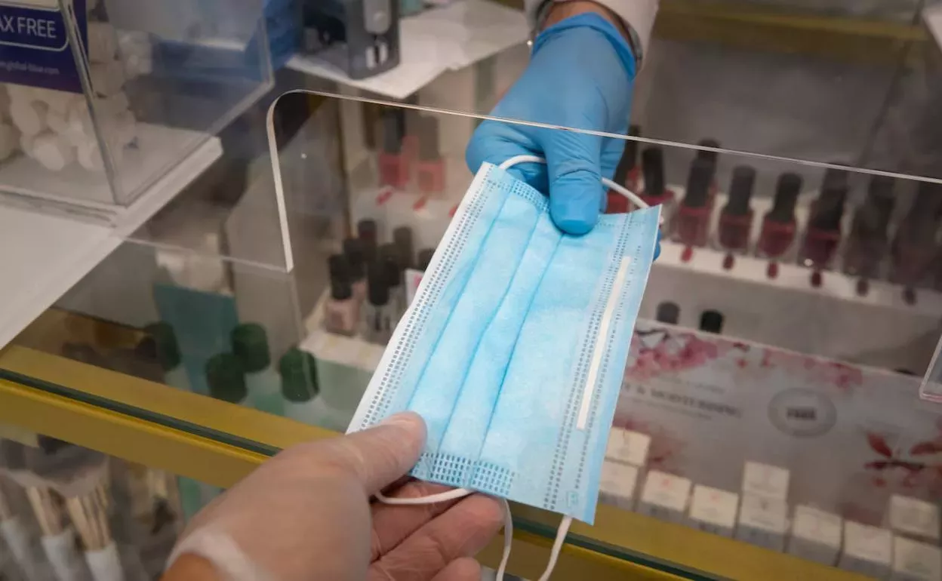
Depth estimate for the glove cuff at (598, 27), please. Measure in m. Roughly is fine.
Approximately 0.77 metres.
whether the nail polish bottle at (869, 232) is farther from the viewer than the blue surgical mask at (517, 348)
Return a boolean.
true
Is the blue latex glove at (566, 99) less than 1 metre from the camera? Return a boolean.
true
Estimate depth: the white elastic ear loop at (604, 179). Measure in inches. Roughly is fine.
26 inches, roughly.
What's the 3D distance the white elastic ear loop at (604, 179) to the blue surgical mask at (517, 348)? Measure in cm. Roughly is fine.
Best guess: 15 centimetres.
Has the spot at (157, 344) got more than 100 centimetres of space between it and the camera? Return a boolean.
false
